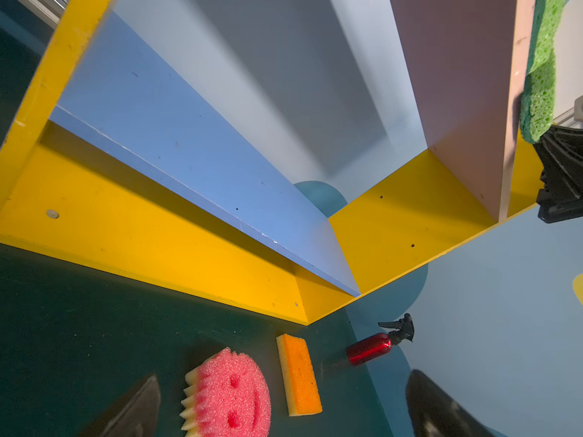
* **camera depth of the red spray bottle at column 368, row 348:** 60.7 centimetres.
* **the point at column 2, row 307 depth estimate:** 17.2 centimetres.
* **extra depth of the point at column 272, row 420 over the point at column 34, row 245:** 11.1 centimetres.
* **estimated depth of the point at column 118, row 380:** 20.4 centimetres.
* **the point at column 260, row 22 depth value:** 40.4 centimetres.
